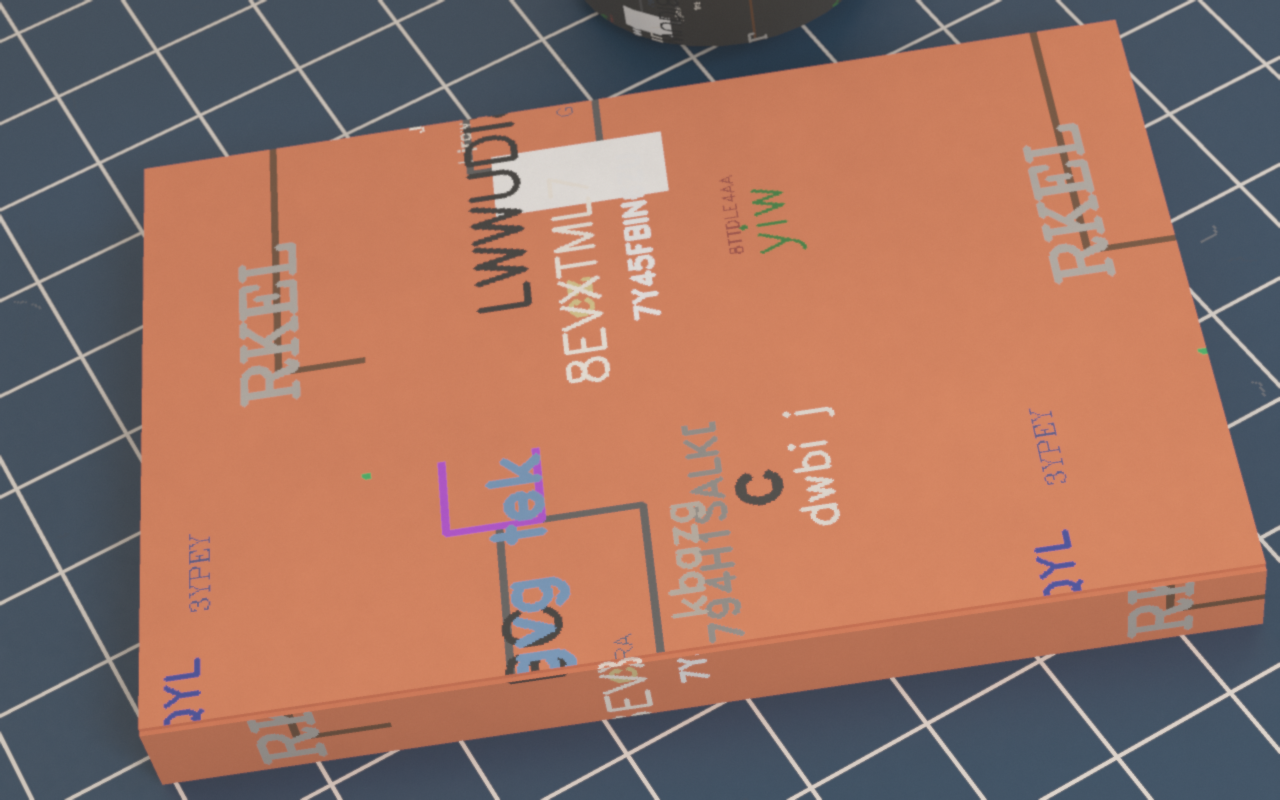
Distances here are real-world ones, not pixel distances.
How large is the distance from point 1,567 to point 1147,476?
0.771ft

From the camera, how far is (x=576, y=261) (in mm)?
632

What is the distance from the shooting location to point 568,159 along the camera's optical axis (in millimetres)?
651

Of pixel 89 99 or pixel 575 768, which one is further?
pixel 89 99

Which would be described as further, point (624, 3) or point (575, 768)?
point (624, 3)

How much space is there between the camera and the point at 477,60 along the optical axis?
699mm

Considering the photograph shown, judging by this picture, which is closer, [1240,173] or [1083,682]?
[1083,682]

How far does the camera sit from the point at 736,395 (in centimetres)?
60.5

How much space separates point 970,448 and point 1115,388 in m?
0.032

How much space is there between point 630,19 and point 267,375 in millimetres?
128

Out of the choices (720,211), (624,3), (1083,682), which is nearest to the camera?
(1083,682)

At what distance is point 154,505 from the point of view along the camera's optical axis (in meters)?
0.606

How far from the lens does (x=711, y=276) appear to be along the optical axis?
625mm

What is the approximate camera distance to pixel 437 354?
24.46 inches

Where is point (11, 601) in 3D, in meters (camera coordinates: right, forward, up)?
(-0.129, 0.619, -0.041)

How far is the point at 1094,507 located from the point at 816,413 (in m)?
0.059

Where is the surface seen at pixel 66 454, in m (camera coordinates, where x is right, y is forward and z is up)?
(-0.122, 0.641, -0.012)

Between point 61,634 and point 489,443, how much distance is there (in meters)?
0.096

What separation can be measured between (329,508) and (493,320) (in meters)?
0.055

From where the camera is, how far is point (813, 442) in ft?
1.954

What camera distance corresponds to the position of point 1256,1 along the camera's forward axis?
2.235ft

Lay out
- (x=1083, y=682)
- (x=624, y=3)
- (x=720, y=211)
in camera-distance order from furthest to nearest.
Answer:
1. (x=624, y=3)
2. (x=720, y=211)
3. (x=1083, y=682)

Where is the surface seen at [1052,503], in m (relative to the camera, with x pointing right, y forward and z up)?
(0.079, 0.580, -0.020)
